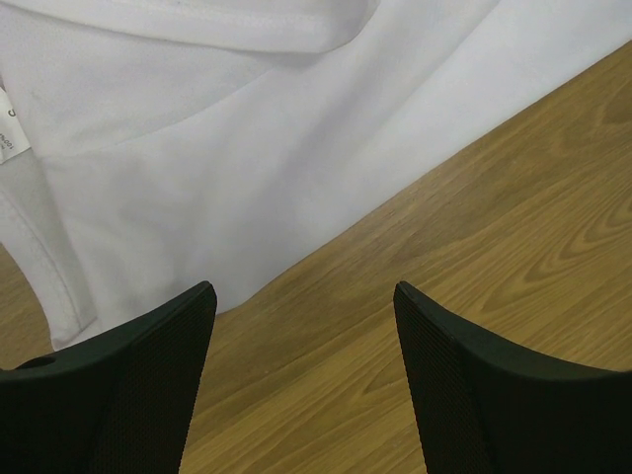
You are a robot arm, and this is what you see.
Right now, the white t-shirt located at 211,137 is eight centimetres from the gripper tips.
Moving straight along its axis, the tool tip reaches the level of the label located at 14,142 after five centimetres.
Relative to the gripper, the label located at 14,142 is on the left.
